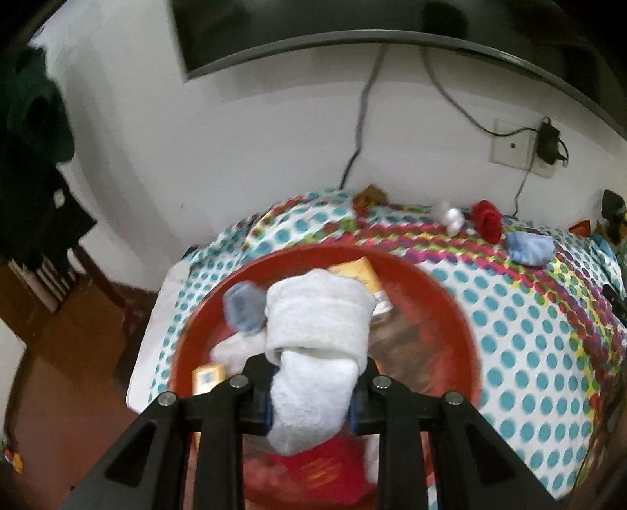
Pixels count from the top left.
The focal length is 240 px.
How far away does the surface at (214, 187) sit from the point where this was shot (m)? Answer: 0.537 metres.
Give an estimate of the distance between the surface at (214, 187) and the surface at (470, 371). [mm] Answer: 611 millimetres.
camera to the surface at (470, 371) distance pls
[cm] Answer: 18.1 centimetres.
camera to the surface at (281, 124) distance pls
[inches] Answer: 15.4 inches.
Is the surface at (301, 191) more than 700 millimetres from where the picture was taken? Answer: No.
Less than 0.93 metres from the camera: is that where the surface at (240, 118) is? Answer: Yes.
